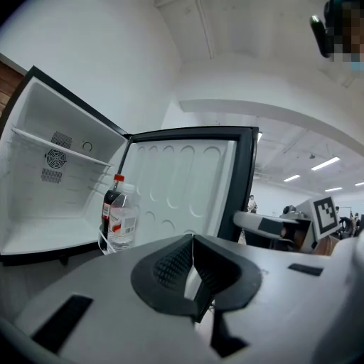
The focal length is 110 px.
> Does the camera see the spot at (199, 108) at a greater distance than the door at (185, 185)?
Yes.
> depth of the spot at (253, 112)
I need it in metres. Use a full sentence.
From the lens, the spot at (253, 112) is about 0.981 metres away.
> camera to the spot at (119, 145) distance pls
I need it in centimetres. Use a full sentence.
The spot at (119, 145) sits 40.0 centimetres from the camera.
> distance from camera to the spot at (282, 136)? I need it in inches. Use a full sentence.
The camera sees the spot at (282, 136) at a depth of 85.2 inches.
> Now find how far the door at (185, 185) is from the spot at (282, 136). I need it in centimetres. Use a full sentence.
From the spot at (282, 136) to the door at (185, 185) it is 367.5 centimetres.
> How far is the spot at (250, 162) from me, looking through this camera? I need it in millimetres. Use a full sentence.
Relative to the camera, the spot at (250, 162) sits at a depth of 166 millimetres.
